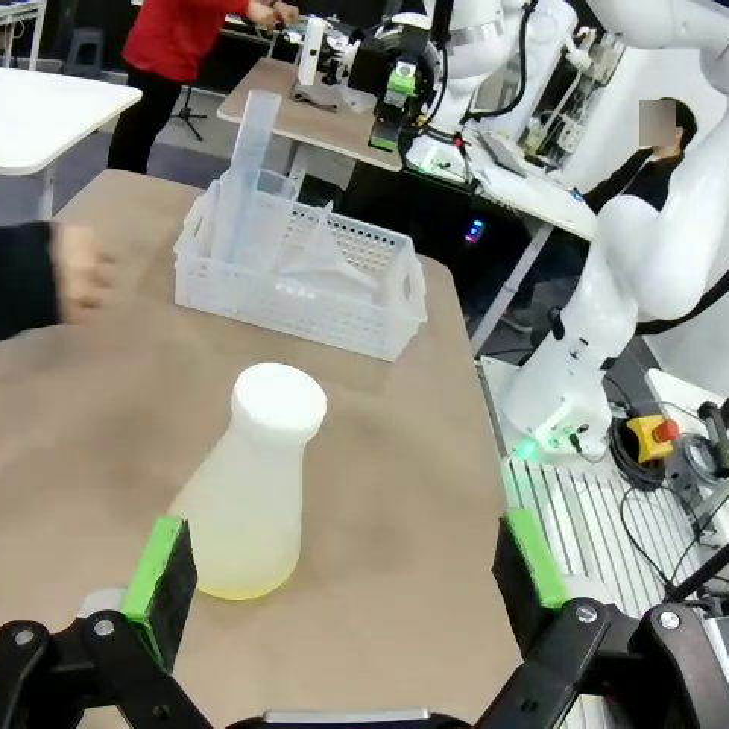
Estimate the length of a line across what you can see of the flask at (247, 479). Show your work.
Physical size ≈ 6.9 cm
Endpoints: (195, 470), (303, 490)
Apparent size = √((303 - 195)² + (490 - 470)²) = 110 px
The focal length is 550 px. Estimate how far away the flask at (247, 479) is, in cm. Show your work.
Distance from the camera = focal length · physical size / apparent size = 550 · 6.9 / 110 = 34.5 cm
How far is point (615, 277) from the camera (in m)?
0.71
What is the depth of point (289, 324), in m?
0.61
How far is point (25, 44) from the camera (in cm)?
306.2
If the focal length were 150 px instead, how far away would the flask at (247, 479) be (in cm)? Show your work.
Distance from the camera = focal length · physical size / apparent size = 150 · 6.9 / 110 = 9.4 cm
